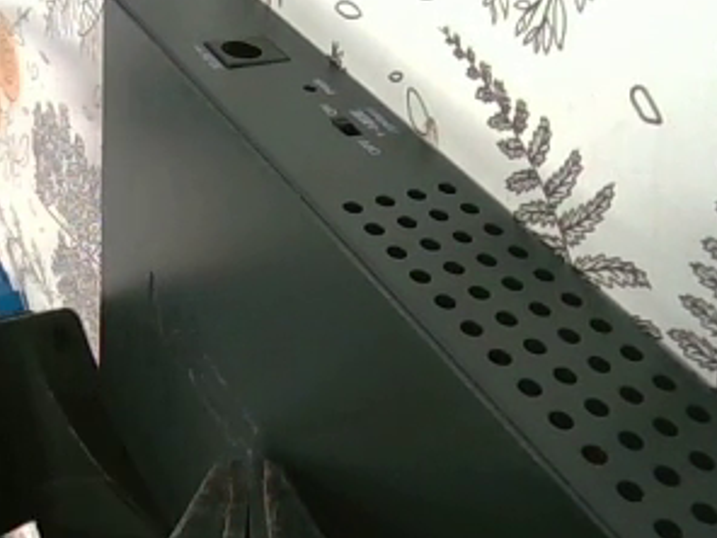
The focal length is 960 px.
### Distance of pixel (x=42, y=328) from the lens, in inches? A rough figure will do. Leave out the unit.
9

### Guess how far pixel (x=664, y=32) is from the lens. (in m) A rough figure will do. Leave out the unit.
0.10

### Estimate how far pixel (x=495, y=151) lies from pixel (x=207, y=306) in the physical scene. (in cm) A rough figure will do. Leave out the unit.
5

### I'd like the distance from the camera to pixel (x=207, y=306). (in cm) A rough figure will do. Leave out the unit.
15

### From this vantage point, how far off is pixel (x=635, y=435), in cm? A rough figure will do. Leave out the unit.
10

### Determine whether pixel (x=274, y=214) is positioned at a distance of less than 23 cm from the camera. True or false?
true

